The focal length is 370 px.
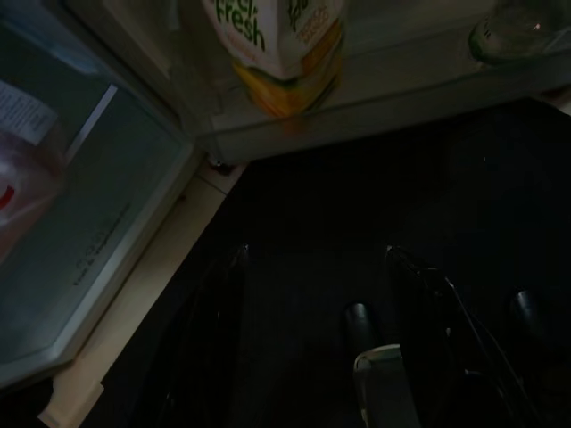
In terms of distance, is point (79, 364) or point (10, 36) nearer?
point (10, 36)

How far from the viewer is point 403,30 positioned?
13.48 inches

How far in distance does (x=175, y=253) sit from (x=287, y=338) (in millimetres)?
263

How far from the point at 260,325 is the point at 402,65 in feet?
1.618

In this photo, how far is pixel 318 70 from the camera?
26.1 centimetres

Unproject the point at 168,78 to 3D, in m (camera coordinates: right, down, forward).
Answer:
(-0.093, -0.104, 0.278)

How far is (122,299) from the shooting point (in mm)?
678

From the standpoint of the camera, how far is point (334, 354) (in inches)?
24.91

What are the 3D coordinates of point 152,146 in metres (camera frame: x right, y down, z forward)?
(-0.208, -0.100, 0.549)

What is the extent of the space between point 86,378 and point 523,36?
0.803m

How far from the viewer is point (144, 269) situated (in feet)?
2.241

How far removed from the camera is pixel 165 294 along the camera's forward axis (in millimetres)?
677

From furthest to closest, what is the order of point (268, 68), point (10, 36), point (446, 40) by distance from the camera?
point (10, 36), point (446, 40), point (268, 68)

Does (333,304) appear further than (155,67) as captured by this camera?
Yes

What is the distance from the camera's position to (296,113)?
30.8cm

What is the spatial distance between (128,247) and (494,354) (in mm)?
636

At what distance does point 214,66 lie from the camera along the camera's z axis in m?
0.340
